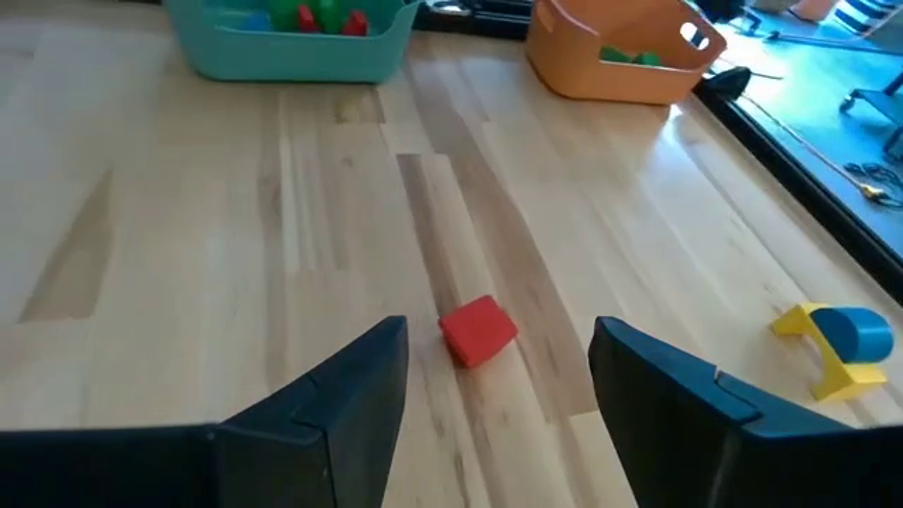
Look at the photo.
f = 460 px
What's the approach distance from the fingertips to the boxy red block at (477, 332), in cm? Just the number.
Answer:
13.0
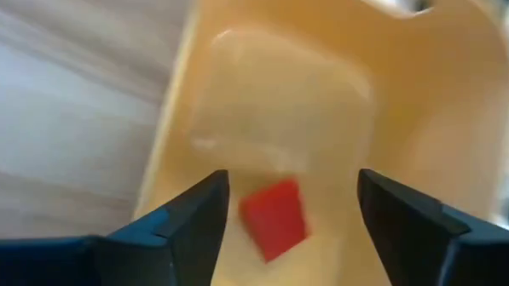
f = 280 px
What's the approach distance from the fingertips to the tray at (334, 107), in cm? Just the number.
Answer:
7.6
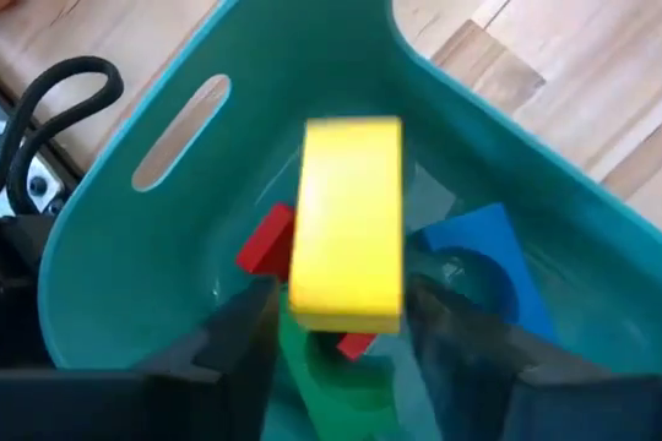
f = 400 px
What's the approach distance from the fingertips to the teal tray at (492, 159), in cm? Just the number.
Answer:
4.9
